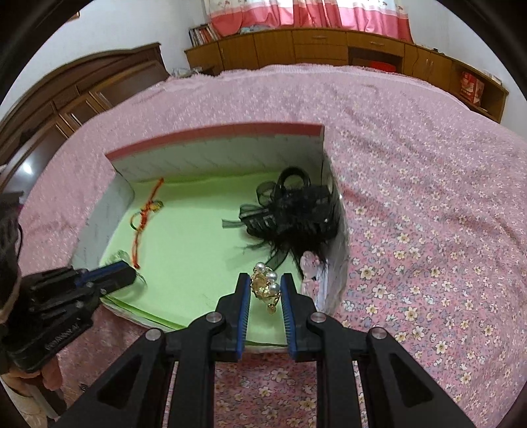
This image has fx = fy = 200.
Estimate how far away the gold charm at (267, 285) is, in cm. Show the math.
True size ≈ 1.7 cm
Endpoints: (255, 296), (277, 278)
Size in pixels = √((277 − 255)² + (296 − 278)²) = 28 px
Depth = focal length × true size / size in pixels = 200 × 1.7 / 28 = 12.1 cm
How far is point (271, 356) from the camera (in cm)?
13.0
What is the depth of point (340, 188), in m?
0.203
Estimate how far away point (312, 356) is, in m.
0.064
